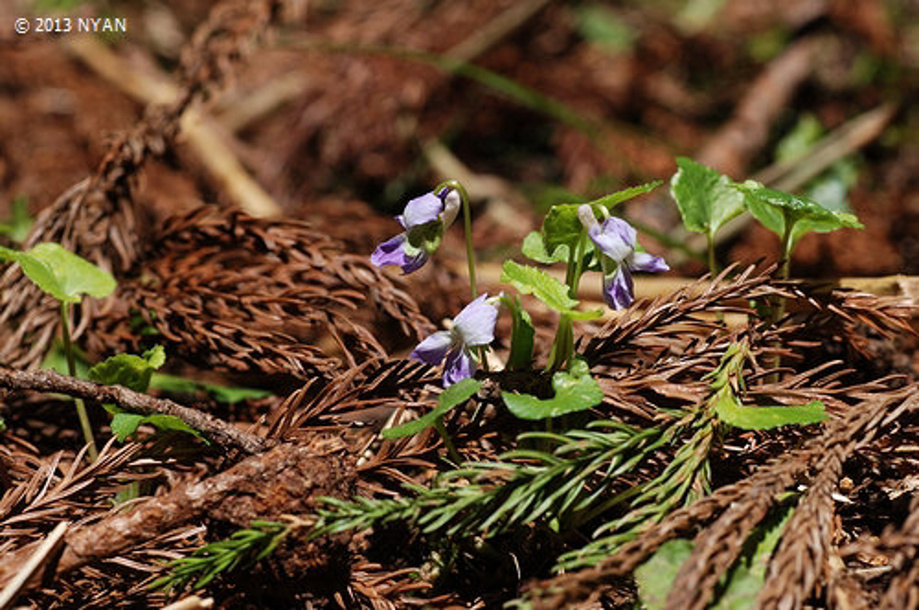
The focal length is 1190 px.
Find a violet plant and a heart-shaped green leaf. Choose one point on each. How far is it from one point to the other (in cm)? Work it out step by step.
Violet plant: pixel (541, 247), depth ≈ 32.3 cm
Heart-shaped green leaf: pixel (572, 226), depth ≈ 31.2 cm
Difference across the image ≈ 0.9 cm
Depth difference = 32.3 - 31.2 = 1.1 cm
Total distance = √(difference across the image² + depth difference²) = √(0.9² + 1.1²) = 1.4 cm
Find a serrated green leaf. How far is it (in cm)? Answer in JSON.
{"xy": [793, 212], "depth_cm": 32.6}
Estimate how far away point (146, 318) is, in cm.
37.1
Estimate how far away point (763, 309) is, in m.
0.337
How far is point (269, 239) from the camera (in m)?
0.378
